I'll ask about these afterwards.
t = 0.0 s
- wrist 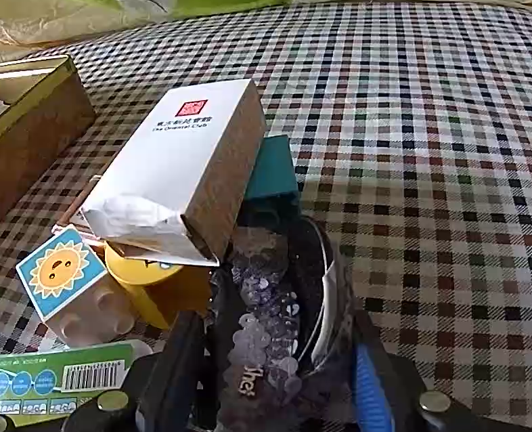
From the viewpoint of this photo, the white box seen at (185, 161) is 13.1cm away.
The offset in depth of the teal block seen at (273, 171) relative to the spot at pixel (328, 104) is -8.7cm.
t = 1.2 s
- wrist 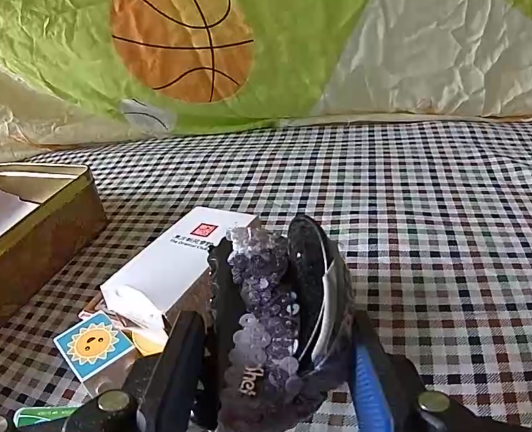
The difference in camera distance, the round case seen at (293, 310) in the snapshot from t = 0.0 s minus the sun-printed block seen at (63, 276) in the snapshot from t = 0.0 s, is -2.9cm.
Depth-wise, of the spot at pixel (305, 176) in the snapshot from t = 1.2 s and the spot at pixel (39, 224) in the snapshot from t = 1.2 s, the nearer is the spot at pixel (39, 224) in the snapshot from t = 1.2 s.
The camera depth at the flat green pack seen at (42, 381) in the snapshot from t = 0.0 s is 11.6cm.
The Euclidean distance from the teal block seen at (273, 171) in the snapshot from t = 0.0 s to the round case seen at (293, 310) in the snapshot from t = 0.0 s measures 6.6cm.
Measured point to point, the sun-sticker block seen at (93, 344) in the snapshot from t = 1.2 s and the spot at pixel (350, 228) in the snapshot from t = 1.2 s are 18.8cm apart.
